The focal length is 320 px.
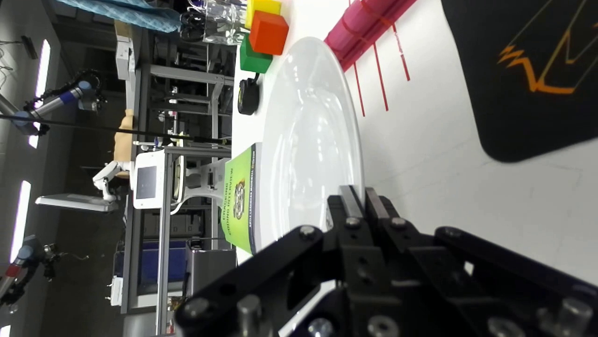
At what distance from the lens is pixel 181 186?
1.925 meters

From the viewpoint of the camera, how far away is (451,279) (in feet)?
0.289

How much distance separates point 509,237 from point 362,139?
0.158 metres

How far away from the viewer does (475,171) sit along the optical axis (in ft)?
0.645

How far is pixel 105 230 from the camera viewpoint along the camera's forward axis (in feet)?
16.591

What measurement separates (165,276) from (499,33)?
168.3 centimetres

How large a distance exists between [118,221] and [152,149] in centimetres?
358.5

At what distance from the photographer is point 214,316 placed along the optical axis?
8.1 centimetres

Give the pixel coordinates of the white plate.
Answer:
(311, 150)

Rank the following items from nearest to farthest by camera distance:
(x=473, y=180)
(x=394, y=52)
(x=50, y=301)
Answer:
1. (x=473, y=180)
2. (x=394, y=52)
3. (x=50, y=301)

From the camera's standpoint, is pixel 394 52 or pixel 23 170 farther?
pixel 23 170

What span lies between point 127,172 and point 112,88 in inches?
140.31

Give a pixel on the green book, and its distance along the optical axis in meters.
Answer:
[239,201], 0.581 meters

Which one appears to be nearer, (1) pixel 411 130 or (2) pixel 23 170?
(1) pixel 411 130

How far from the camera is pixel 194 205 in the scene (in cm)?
621.8

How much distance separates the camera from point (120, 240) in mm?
4636

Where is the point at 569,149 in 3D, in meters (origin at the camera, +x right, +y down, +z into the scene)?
(0.131, -0.009, 0.153)

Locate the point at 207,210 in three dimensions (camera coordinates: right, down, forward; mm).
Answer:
(-1790, 880, 6579)

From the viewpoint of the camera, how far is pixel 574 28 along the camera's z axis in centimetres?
15.0
